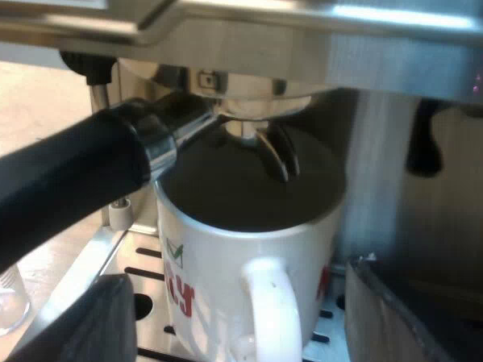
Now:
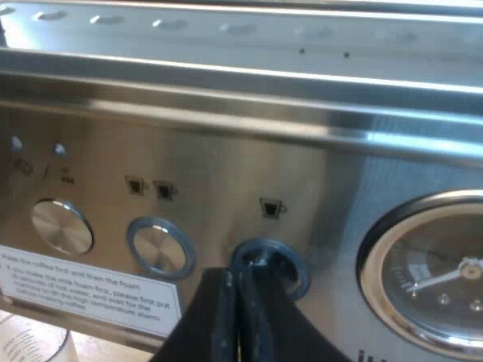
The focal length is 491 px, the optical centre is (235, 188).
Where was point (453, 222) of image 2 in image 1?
out of view
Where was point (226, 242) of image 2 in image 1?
out of view
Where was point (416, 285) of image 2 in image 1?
out of view
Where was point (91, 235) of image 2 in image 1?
out of view
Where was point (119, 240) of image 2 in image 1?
out of view
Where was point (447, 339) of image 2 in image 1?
out of view
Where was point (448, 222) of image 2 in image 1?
out of view
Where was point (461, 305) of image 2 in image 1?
out of view
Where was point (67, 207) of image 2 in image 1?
out of view
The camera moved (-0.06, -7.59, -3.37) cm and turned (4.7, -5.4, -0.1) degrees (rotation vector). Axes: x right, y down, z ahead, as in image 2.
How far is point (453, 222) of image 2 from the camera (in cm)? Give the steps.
Same point in image 1: out of view, so can't triangulate
Depth by eye ~ 9.9 cm
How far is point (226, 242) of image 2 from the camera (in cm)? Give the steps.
Same point in image 1: out of view, so can't triangulate
Depth by eye ~ 12.1 cm
